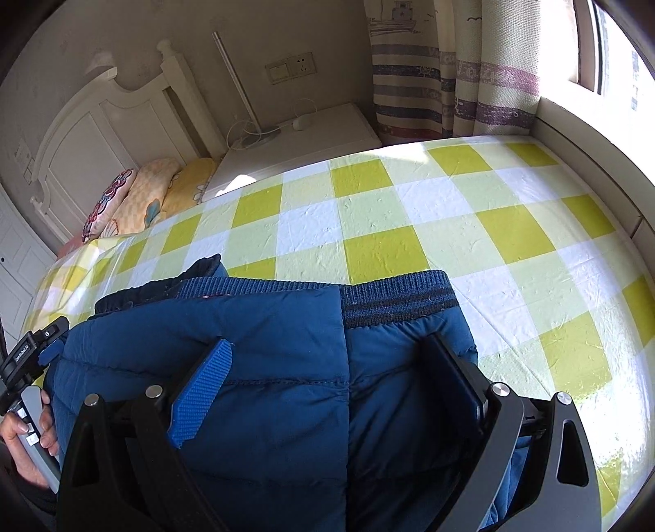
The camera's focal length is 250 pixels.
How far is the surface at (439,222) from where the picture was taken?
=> roughly 18.6 centimetres
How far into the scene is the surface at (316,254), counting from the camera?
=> roughly 19.9 centimetres
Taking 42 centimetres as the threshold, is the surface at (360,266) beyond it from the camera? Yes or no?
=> no
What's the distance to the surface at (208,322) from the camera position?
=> roughly 12.2 centimetres
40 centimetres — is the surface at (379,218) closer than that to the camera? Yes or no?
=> yes
